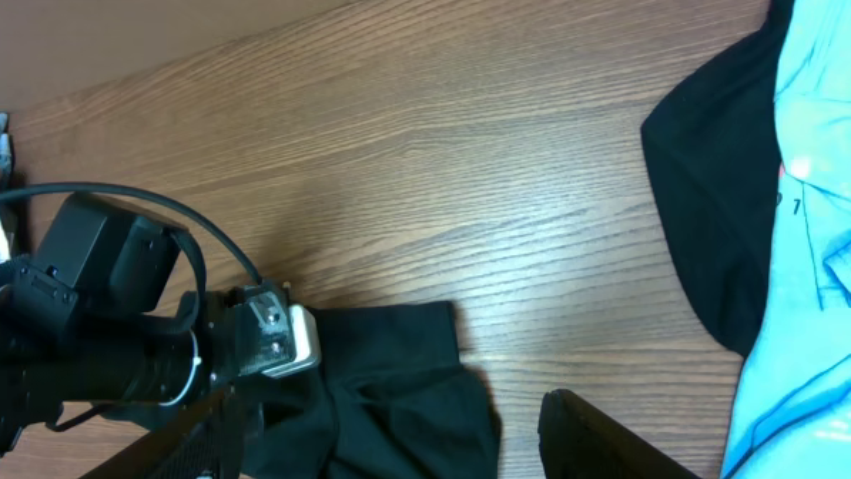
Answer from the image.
Query: Which way should the end effector shift to line up with the blue fabric at <788, 439>, left or right?
Result: right
Query: Operator check: the black garment at <710, 144> left or right of TCP?
Result: right
Query: To point directly at the blue fabric at <788, 439>, which way does the arm need to shift in the wrist camera view, upward or downward?
Result: down
Query: From the camera, how far is the black garment at <710, 144>, in meters?
Result: 0.364 metres
Query: How far must the end effector move forward until its tips are level with the blue fabric at <788, 439>, in meters?
Result: 0.172 metres
